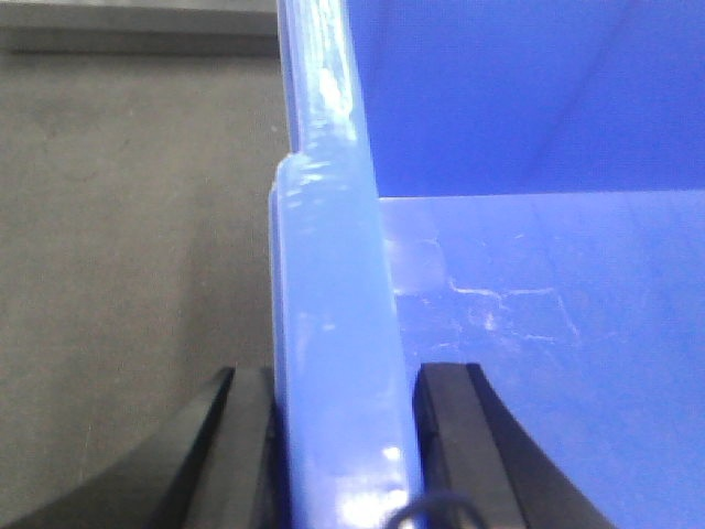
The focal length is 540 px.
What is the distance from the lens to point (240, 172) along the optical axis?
71.7cm

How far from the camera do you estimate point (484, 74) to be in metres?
0.253

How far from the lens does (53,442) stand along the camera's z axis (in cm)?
48.2

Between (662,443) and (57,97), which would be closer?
(662,443)

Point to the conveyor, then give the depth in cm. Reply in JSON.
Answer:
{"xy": [121, 220], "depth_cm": 65.7}

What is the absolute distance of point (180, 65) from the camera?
83.0 centimetres

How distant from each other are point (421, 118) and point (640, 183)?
160mm

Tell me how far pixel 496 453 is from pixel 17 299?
1.999ft

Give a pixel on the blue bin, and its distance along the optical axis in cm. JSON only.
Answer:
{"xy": [539, 165], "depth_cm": 31.7}

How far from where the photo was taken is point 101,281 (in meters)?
0.599

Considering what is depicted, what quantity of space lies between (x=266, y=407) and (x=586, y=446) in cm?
23.2

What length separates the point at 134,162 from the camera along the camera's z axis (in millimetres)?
719

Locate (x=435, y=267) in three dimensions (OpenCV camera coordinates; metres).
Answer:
(0.055, 0.015, 0.309)

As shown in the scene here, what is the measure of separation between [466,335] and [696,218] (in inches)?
6.69

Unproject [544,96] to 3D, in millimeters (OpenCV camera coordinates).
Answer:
(101, -71, 270)

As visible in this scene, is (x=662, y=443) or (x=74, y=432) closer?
(x=662, y=443)

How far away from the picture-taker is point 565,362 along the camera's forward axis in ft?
0.948

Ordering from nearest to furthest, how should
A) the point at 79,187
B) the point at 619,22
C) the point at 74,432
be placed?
1. the point at 619,22
2. the point at 74,432
3. the point at 79,187

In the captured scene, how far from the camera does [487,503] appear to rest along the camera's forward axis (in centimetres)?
7.1
